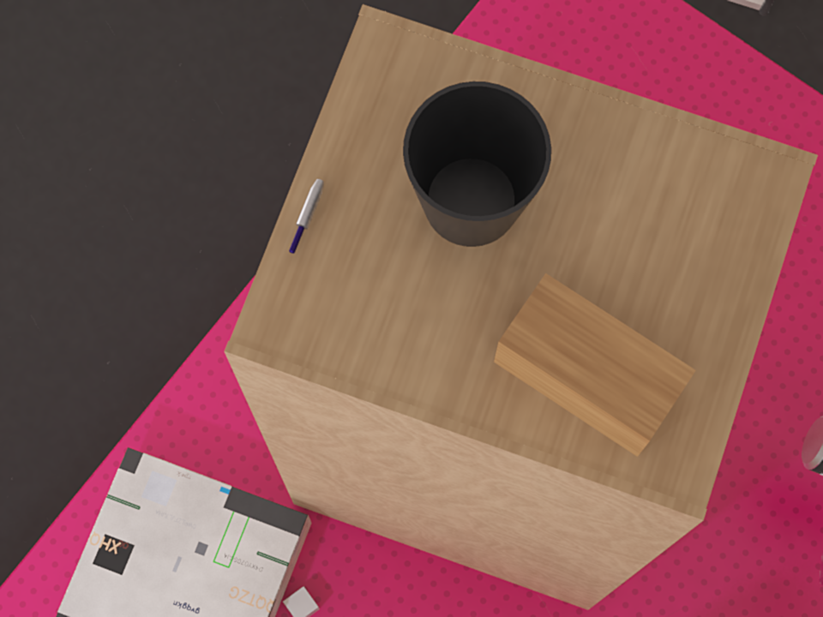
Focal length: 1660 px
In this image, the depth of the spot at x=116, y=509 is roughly 1.6m.
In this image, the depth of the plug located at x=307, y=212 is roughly 1.0m.
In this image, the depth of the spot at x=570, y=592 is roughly 1.5m.
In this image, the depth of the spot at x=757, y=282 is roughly 1.0m.
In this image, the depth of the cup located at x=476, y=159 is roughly 1.0m.
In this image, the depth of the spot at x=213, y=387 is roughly 1.7m.
